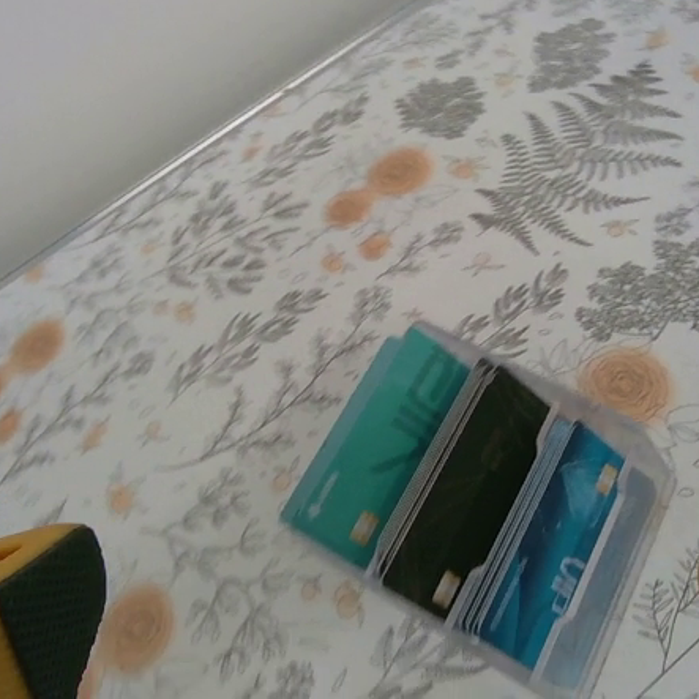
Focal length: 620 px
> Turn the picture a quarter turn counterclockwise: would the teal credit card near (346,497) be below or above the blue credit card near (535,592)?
below
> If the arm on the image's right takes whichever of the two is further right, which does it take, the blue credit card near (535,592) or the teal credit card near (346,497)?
the blue credit card
